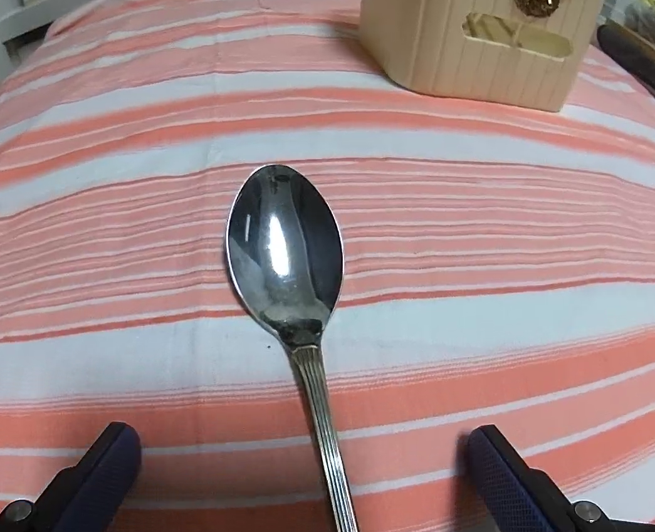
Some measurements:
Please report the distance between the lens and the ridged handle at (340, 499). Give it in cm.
Looks like 9.3 centimeters.
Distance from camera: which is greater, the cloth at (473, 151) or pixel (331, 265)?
The cloth at (473, 151) is further.
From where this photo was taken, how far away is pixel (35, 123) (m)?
I'd estimate 0.210 meters.
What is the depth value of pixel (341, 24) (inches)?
It's 12.8 inches away.
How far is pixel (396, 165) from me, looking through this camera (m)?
Maybe 0.185 meters.
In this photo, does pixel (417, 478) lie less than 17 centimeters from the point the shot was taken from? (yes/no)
Yes.
